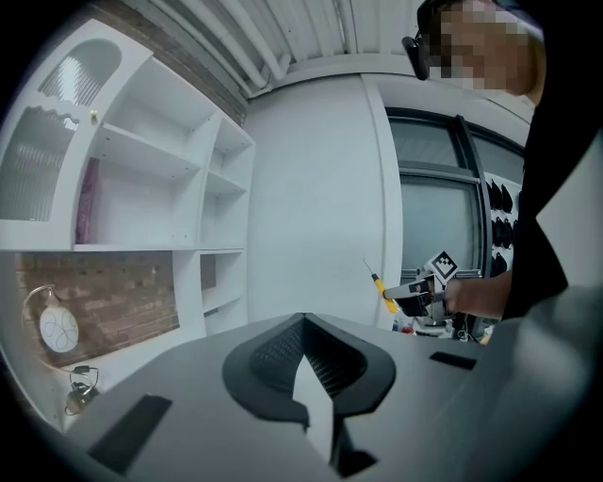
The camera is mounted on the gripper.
estimated 3D distance, pixel 181,212 to pixel 356,128:
144.5 cm
estimated 3D distance, pixel 371,238 to pixel 323,205:
42.2 cm
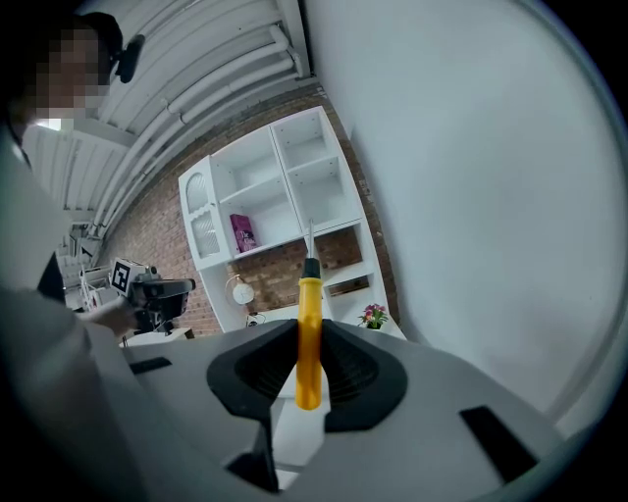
estimated 3D distance, pixel 355,265 to pixel 312,332:
98.2 cm
estimated 3D distance, pixel 268,174 to pixel 314,189:
39.3 cm
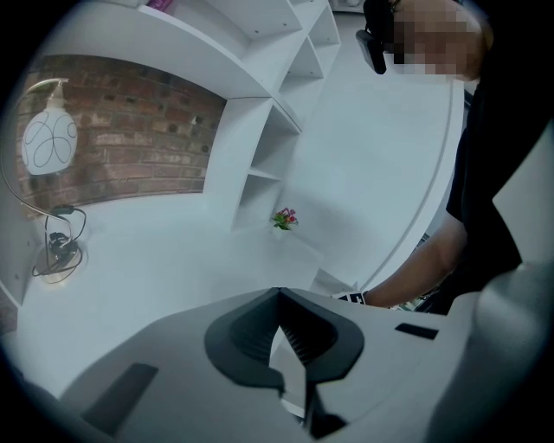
estimated 3D distance, pixel 159,226 to pixel 184,155:
35.7 cm
estimated 3D distance, pixel 346,255 to pixel 248,259:
76.7 cm
